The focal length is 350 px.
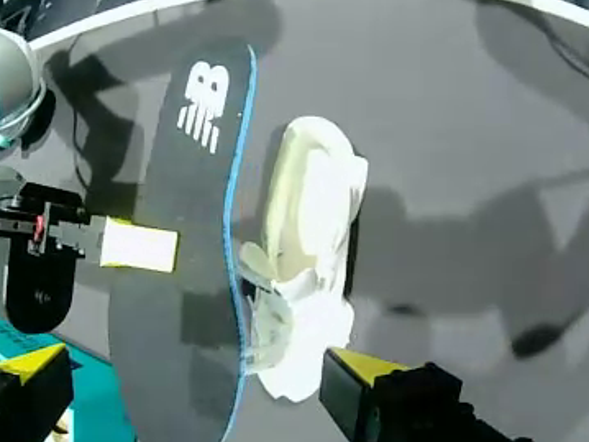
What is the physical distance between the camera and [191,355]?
16.6 cm

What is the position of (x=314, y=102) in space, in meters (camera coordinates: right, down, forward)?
(0.029, -0.147, 0.420)

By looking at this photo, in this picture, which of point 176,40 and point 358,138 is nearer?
point 358,138

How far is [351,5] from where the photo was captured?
425 millimetres

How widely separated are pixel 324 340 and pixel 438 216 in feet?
0.613

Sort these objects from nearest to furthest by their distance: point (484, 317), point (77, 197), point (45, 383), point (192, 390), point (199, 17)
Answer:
point (45, 383), point (192, 390), point (77, 197), point (484, 317), point (199, 17)

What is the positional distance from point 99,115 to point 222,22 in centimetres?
26.1

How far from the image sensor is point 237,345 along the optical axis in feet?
0.516

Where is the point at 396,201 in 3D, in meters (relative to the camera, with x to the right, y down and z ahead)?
(0.117, -0.022, 0.386)

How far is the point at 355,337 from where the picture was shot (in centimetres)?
37.9

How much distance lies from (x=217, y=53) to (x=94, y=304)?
0.445 m

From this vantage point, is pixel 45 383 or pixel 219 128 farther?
pixel 219 128

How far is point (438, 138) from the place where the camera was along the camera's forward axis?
1.254 ft

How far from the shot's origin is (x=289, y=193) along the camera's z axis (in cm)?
36.1

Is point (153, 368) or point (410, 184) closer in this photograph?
point (153, 368)

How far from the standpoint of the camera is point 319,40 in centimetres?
42.9

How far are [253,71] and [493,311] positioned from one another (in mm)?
356

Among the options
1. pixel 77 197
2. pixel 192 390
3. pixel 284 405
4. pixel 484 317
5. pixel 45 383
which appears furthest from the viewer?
pixel 284 405

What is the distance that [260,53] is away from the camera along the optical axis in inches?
17.54

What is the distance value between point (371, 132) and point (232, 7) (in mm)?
298

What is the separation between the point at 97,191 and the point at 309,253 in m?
0.349

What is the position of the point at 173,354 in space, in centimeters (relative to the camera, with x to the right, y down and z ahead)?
(-6.3, 7.2, 16.9)

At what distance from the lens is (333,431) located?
367 mm
